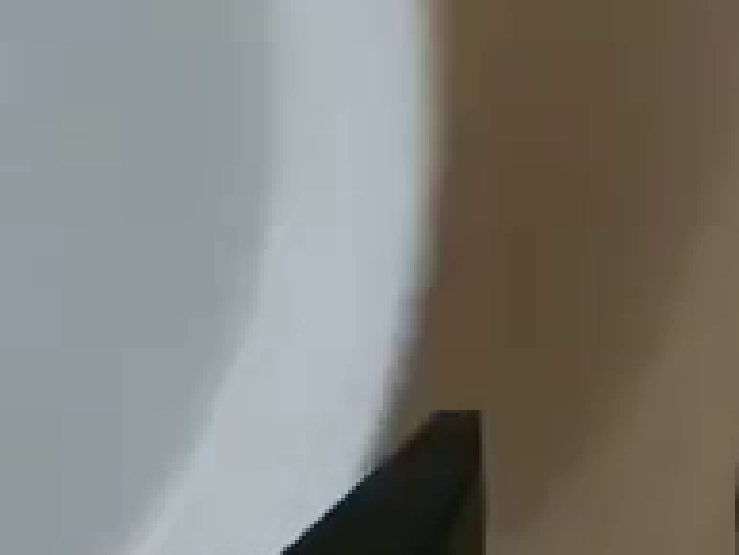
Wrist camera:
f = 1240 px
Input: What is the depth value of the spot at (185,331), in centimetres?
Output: About 16.1 centimetres
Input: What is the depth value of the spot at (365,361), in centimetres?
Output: About 15.8 centimetres
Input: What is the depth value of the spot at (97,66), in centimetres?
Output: About 14.9 centimetres
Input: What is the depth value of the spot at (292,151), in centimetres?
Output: About 15.1 centimetres
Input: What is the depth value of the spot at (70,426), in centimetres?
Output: About 16.7 centimetres
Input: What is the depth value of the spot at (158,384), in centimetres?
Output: About 16.3 centimetres
